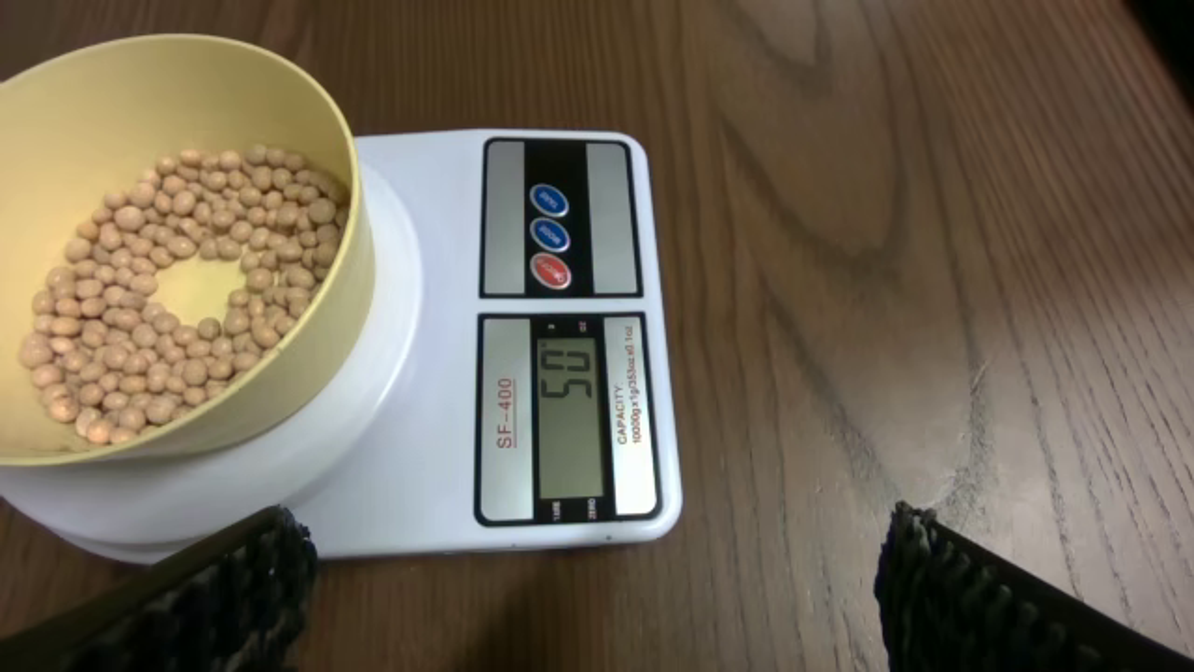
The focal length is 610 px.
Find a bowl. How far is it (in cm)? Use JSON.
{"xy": [135, 99], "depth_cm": 17.9}
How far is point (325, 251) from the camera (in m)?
0.182
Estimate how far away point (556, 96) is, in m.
0.269
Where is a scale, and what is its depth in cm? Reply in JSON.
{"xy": [482, 437], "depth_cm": 18.6}
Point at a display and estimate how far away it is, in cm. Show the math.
Pixel: (566, 391)
Edges: (564, 338), (571, 496)
Size in the image = √((571 - 564)² + (496 - 338)²) = 158 px
Actual size ≈ 5.1 cm
Depth = focal length · actual size / size in the image = 610 · 5.1 / 158 = 19.7 cm
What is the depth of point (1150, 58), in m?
0.269
